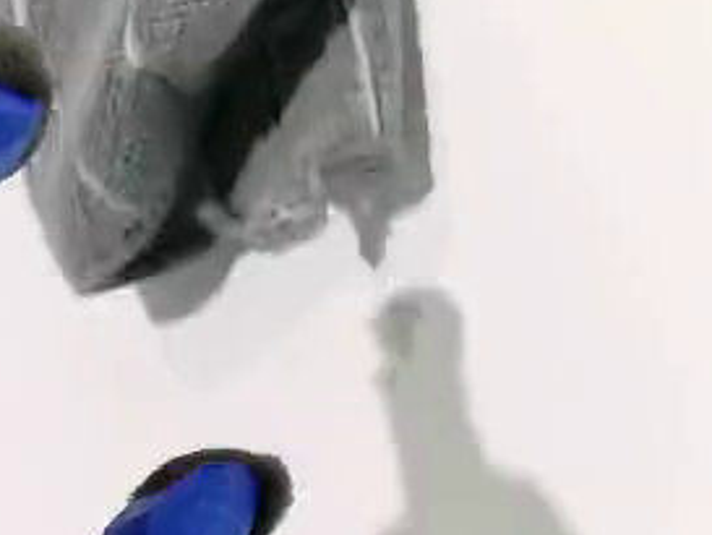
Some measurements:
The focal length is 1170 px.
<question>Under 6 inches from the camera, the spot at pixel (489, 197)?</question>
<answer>no</answer>
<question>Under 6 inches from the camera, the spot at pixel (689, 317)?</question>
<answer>no</answer>
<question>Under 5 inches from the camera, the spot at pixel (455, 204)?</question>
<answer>no</answer>
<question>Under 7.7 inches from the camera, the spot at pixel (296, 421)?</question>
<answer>no</answer>
